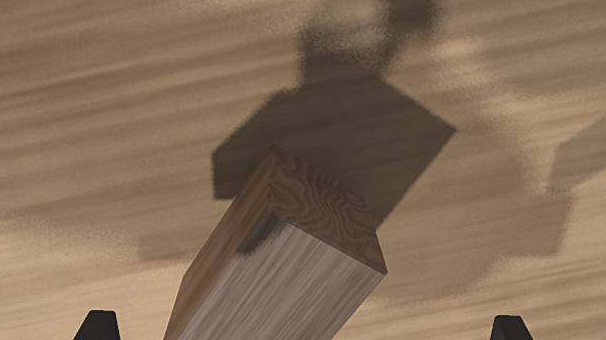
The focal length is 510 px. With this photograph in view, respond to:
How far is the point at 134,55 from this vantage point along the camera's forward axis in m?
0.157

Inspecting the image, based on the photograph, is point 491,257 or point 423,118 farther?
point 491,257

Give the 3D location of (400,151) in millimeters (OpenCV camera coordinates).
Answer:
(33, -6, 172)

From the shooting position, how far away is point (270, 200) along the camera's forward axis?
0.132 metres

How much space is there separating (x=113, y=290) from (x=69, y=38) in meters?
0.093

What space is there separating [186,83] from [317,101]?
0.042 meters

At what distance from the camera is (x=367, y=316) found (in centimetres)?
20.1

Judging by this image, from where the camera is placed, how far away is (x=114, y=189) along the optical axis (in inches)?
6.90

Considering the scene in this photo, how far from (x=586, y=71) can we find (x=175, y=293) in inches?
6.42

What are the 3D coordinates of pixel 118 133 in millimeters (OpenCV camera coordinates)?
(-60, -12, 167)

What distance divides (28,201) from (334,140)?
0.352 feet

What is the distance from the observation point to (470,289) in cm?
19.7

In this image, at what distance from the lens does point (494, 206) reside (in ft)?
0.597

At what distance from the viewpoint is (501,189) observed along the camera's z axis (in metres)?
0.179

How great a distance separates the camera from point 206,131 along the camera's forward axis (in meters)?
0.168

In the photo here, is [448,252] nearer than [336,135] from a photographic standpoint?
No
